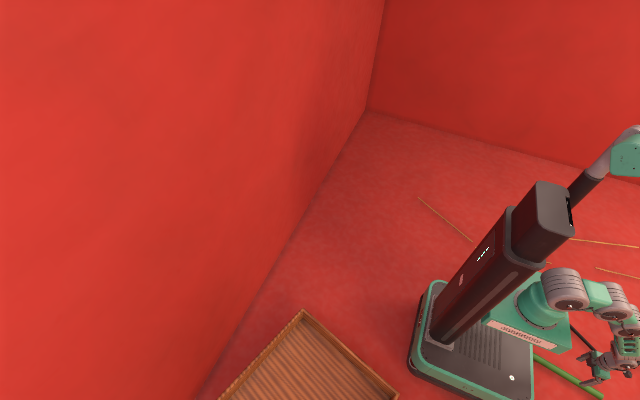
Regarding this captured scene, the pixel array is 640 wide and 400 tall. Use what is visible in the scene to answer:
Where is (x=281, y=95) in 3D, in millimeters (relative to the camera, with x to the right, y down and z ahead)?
(-159, -432, 1305)

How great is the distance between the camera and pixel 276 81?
4.015ft

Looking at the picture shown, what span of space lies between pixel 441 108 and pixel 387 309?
194.3cm

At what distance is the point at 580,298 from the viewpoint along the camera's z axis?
101.6 centimetres

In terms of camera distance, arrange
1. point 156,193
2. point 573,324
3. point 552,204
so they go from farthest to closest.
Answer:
point 573,324
point 552,204
point 156,193

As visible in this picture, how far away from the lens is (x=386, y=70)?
2841mm

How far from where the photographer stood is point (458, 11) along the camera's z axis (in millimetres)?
2330

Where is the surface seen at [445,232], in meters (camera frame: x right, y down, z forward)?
(0.891, 0.231, 2.240)

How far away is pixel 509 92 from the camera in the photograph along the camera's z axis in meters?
2.573

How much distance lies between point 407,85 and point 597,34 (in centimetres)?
130.4

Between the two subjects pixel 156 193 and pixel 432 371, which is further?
pixel 432 371

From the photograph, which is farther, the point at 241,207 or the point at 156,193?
the point at 241,207

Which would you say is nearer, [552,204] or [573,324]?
[552,204]

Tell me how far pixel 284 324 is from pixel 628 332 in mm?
1456

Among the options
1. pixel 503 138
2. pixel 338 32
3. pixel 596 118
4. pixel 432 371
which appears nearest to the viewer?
pixel 432 371

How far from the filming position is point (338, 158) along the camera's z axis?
2.695m

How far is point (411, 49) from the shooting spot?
2637 mm

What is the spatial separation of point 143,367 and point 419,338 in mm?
1157

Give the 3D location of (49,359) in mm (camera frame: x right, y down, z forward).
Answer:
(-579, 341, 675)

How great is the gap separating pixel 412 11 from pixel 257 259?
220.1 centimetres

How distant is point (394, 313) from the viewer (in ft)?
6.017

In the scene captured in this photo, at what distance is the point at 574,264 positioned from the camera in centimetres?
212.3

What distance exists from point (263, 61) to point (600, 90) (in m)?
2.600
